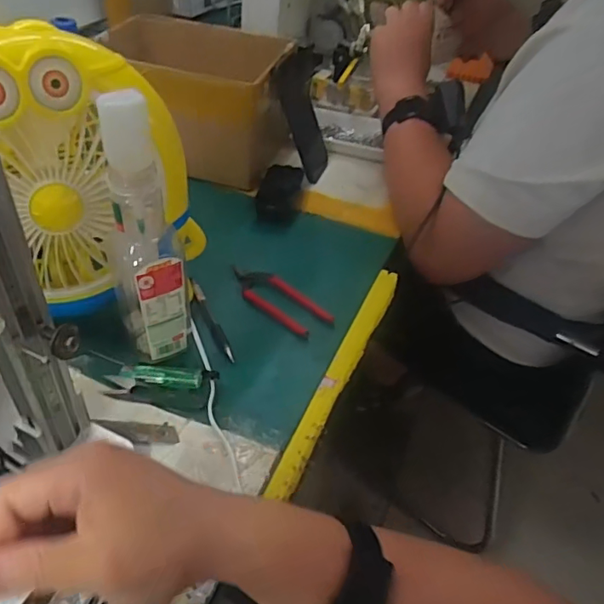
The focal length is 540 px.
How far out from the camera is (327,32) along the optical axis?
3.176 ft

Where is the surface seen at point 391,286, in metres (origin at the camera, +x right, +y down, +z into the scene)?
(0.099, -0.016, 0.618)

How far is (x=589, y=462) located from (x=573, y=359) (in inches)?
24.30

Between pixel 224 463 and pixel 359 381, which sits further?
pixel 359 381

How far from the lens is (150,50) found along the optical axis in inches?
32.13

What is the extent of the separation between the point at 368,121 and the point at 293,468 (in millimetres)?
671

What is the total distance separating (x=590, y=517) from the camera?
49.87 inches

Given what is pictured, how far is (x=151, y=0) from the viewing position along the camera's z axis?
1.214 meters

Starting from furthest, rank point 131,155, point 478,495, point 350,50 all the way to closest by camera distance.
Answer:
point 478,495 → point 350,50 → point 131,155

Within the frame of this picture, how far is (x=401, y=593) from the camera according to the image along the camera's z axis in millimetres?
292

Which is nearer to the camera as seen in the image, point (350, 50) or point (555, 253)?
point (555, 253)

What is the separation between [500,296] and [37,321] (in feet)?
2.130

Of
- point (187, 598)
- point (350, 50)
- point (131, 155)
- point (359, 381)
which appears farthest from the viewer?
point (359, 381)

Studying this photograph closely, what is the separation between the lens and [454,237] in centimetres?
65.8

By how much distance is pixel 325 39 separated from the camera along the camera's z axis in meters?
0.976

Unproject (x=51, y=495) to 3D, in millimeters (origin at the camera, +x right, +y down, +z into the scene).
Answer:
(-116, 90, 232)

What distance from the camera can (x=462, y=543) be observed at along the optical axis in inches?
44.74

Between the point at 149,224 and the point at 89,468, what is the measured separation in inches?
9.80

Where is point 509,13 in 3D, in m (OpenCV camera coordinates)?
(0.281, -0.396, 0.799)

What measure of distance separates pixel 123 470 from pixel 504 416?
792 millimetres

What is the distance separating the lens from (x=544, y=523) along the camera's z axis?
1.282 metres

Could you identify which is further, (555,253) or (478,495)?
(478,495)

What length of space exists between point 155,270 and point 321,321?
0.193 metres
